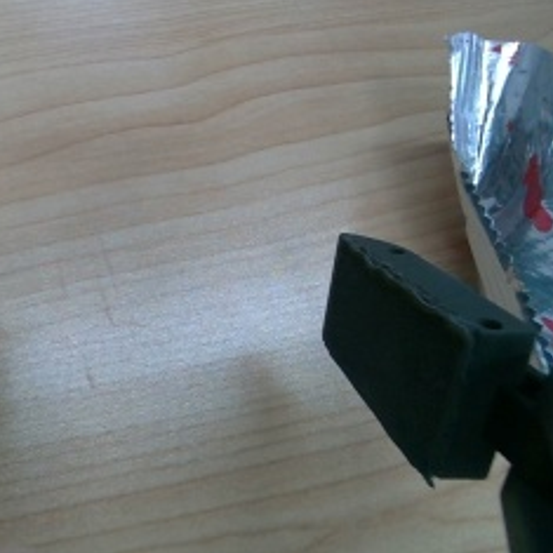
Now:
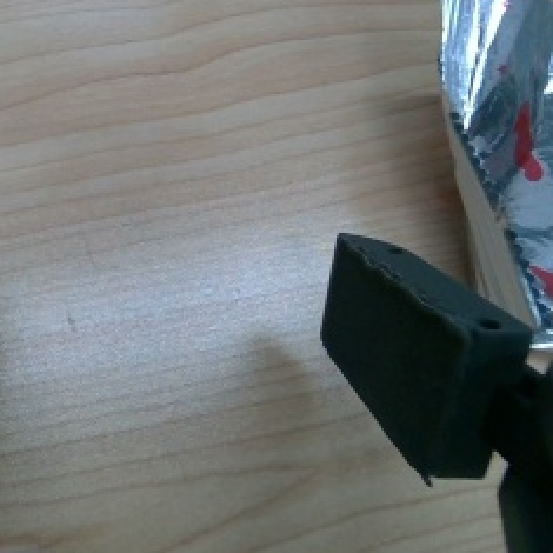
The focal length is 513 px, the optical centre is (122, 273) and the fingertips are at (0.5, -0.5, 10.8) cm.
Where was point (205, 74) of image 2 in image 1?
[218, 124]
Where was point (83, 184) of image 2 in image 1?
[97, 238]
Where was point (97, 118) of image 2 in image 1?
[113, 170]
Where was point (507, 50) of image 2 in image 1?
[514, 107]
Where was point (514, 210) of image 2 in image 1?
[524, 261]
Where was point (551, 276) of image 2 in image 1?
out of view
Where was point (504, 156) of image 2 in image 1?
[514, 208]
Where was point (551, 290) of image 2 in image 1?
out of view
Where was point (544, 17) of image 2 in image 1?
[550, 73]
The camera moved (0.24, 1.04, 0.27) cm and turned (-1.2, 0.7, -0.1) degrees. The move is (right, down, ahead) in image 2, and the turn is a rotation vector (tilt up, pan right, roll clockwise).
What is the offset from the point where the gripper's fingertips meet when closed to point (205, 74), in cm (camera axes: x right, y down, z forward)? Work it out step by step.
In image 1: (218, 124)
Lens distortion: small
Corrected for the turn = (218, 124) rotated by (1.2, -0.7, 0.1) degrees = (212, 113)
Shift in y = 113 - 74 = 39 px
Pixels from centre = 113 - 273 = -160 px
Depth = (focal length * move down - pixels from centre * move ahead) / shift = (513 * 1.04 - (-160) * 0.27) / 39 = (533.52 - (-43.2)) / 39 = 576.72 / 39 = 14.8 cm
Right of the camera = (x - centre x) * depth / focal length = (205 - 122) * 14.8 / 513 = 2.4 cm
Down from the camera = (y - centre y) * depth / focal length = (74 - 273) * 14.8 / 513 = -5.7 cm
Offset = (right, down, depth) - fingertips = (2.4, -5.7, 14.8) - (0.5, -0.5, 10.8) = (1.9, -5.2, 4.0) cm
Is that point where the fingertips would close? no
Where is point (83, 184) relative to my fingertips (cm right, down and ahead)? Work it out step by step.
In image 1: (97, 238)
Lens distortion: small
Corrected for the turn = (97, 238) rotated by (1.2, -0.7, 0.1) degrees = (91, 227)
Shift in y = 227 - 184 = 43 px
Pixels from centre = 227 - 273 = -46 px
Depth = (focal length * move down - pixels from centre * move ahead) / shift = (513 * 1.04 - (-46) * 0.27) / 43 = (533.52 - (-12.42)) / 43 = 545.94 / 43 = 12.7 cm
Right of the camera = (x - centre x) * depth / focal length = (83 - 122) * 12.7 / 513 = -1.0 cm
Down from the camera = (y - centre y) * depth / focal length = (184 - 273) * 12.7 / 513 = -2.2 cm
Offset = (right, down, depth) - fingertips = (-1.0, -2.2, 12.7) - (0.5, -0.5, 10.8) = (-1.5, -1.7, 1.9) cm
Is that point where the fingertips would close? no
